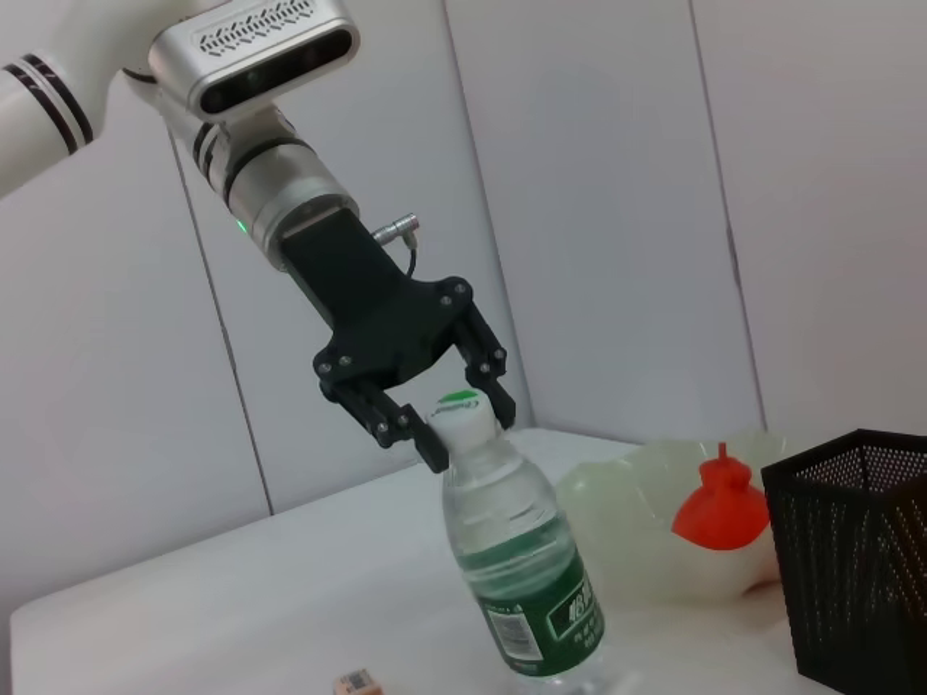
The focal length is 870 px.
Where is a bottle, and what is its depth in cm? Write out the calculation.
Position in the image: (513, 546)
Edge pixels: (461, 568), (567, 527)
Span in the image = √((567 − 461)² + (568 − 527)²) = 114 px
Real span ≈ 5.7 cm
Distance from the camera = focal length × real span / span in the image = 870 × 5.7 / 114 = 43.5 cm
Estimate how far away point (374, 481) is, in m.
1.005
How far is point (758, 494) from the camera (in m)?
0.564
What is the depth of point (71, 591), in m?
0.849
